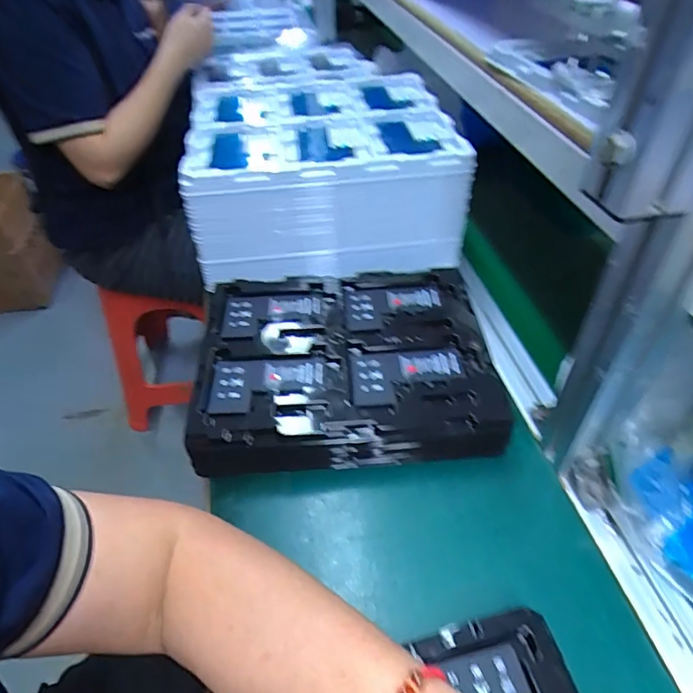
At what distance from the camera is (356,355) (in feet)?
1.587

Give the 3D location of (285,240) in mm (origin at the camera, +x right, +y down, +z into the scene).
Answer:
(-72, -125, 593)

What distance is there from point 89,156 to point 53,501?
2.362ft

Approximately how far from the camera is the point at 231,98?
2.272ft

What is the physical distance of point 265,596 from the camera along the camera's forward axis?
30.1 cm

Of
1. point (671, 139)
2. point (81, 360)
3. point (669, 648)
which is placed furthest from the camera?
point (81, 360)

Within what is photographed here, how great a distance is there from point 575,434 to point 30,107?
0.980 meters

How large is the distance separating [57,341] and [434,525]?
1674mm

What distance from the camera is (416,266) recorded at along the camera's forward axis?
2.095ft

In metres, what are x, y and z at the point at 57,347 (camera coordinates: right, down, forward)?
(-0.980, 0.003, 1.710)

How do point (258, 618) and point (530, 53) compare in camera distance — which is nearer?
point (258, 618)

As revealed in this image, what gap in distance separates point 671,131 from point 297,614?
31.6 cm

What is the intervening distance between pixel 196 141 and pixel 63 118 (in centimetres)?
41.2

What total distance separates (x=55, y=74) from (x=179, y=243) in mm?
323

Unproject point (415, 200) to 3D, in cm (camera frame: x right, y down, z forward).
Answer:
(8.0, -16.8, 58.0)

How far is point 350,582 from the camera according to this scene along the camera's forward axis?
37.9 cm

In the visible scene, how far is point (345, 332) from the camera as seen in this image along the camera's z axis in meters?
0.510

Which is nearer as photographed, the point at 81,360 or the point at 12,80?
the point at 12,80

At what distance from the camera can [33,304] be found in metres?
1.704

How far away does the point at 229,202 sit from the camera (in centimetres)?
55.1

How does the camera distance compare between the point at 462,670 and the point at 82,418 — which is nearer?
the point at 462,670

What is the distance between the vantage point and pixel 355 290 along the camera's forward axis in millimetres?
555

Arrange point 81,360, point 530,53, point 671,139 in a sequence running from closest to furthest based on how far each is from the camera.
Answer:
1. point 671,139
2. point 530,53
3. point 81,360
